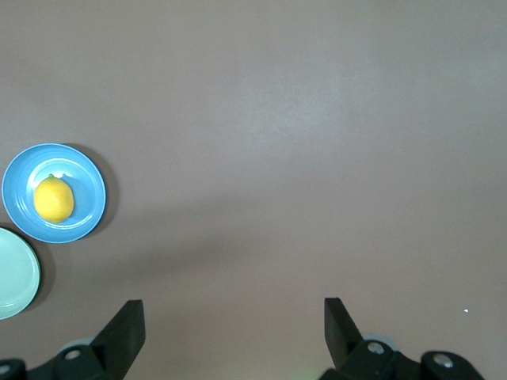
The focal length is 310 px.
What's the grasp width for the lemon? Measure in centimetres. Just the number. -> 7.8
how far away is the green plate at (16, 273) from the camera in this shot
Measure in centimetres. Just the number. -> 62.1
